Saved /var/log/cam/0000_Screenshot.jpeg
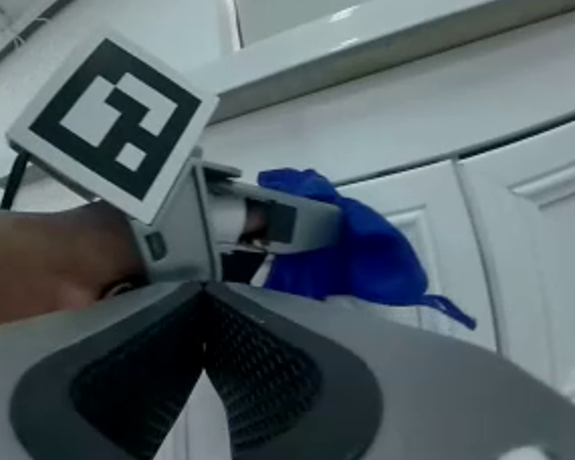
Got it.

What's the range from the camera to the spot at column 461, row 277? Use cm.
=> 22.0 cm
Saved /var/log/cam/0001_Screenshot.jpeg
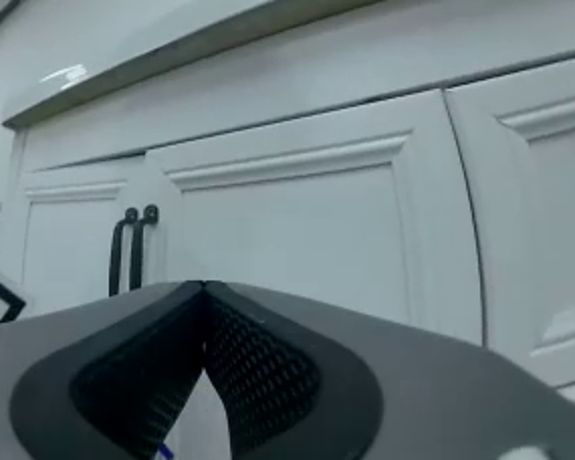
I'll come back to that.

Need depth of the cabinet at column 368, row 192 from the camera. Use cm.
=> 23.8 cm
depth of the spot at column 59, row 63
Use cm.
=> 114.0 cm
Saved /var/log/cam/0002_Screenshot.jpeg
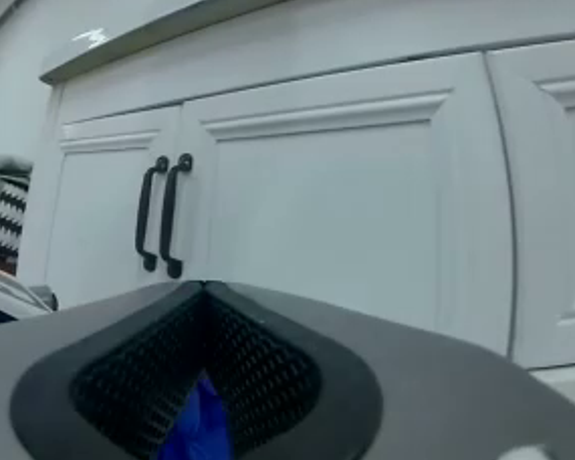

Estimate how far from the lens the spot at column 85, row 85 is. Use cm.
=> 36.8 cm
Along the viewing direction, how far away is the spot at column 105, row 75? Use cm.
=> 35.0 cm
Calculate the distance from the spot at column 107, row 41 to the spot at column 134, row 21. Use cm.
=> 5.3 cm
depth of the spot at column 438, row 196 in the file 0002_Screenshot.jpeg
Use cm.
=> 22.1 cm
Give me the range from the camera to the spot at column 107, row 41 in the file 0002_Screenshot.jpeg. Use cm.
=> 29.9 cm
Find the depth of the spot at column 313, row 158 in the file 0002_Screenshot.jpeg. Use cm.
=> 25.3 cm
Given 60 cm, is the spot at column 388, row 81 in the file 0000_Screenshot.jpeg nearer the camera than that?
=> yes
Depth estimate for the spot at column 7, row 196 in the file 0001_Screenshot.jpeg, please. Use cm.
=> 38.5 cm
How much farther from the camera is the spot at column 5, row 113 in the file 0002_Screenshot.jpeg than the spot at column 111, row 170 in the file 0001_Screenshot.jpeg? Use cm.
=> 128.8 cm
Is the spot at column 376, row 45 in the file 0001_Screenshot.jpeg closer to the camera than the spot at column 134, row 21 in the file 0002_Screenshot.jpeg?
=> yes
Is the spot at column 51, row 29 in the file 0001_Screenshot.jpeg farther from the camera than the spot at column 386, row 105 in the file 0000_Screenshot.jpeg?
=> yes
